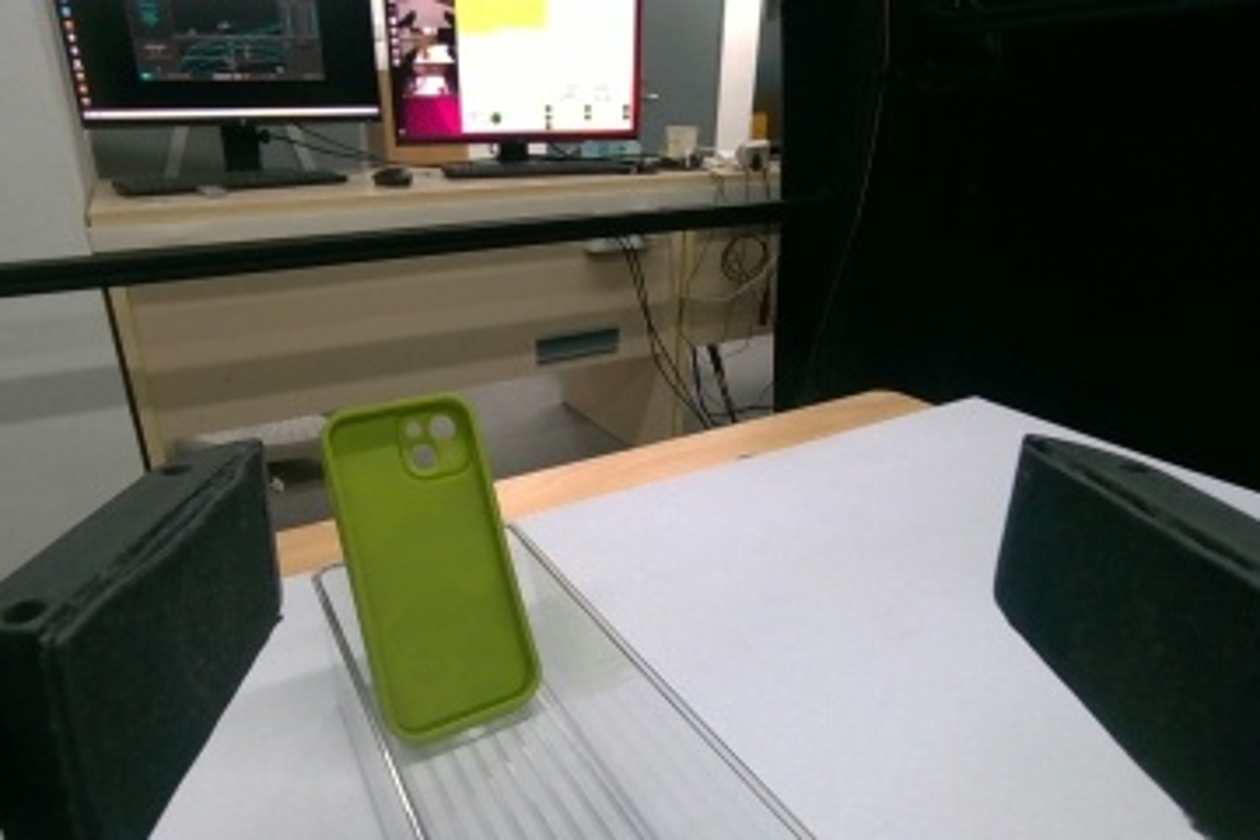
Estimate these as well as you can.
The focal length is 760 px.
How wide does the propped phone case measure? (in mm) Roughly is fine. Approx. 77mm.
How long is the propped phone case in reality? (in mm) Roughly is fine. Approx. 156mm.
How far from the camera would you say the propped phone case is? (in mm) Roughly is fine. Approx. 360mm.
